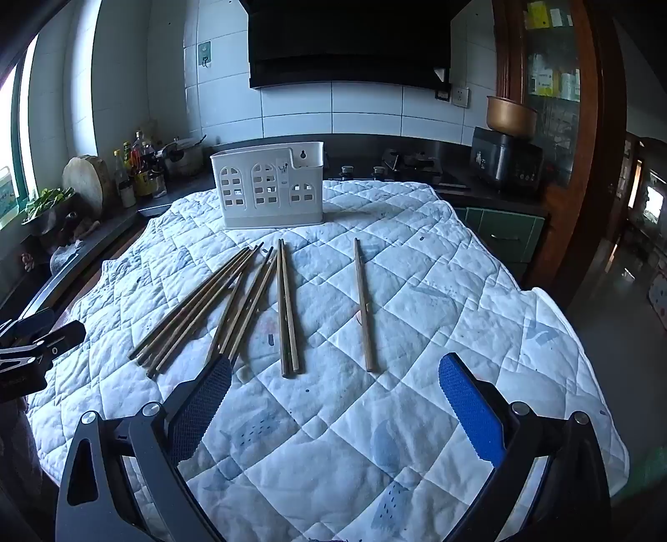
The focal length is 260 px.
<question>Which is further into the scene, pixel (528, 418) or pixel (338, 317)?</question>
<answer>That would be pixel (338, 317).</answer>
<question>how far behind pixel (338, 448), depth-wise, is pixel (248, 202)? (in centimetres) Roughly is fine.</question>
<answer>I'd say 26cm.</answer>
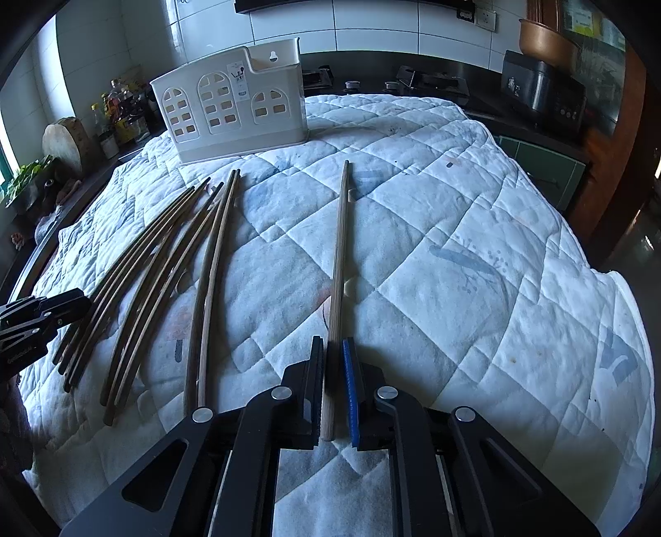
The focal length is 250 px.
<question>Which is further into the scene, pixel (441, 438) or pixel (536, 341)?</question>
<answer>That would be pixel (536, 341).</answer>
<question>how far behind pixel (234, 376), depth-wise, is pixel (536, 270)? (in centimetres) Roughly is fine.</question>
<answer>I'd say 2cm.</answer>
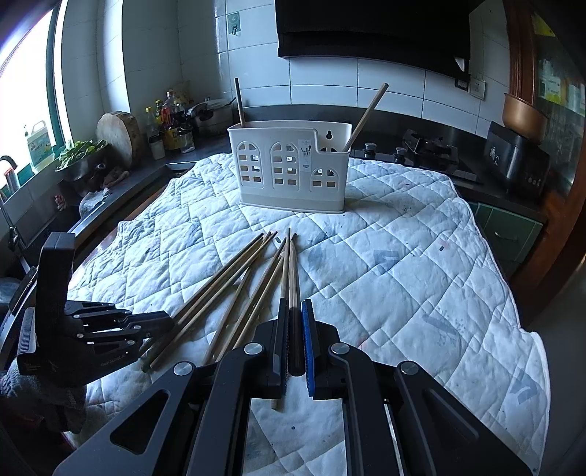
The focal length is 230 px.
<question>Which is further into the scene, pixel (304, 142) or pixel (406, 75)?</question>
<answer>That would be pixel (406, 75).</answer>
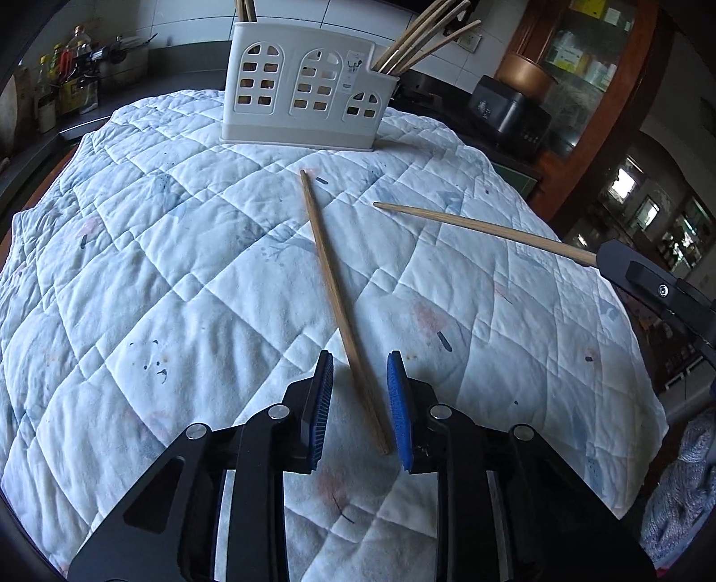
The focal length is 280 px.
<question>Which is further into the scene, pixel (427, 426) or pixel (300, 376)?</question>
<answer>That would be pixel (300, 376).</answer>
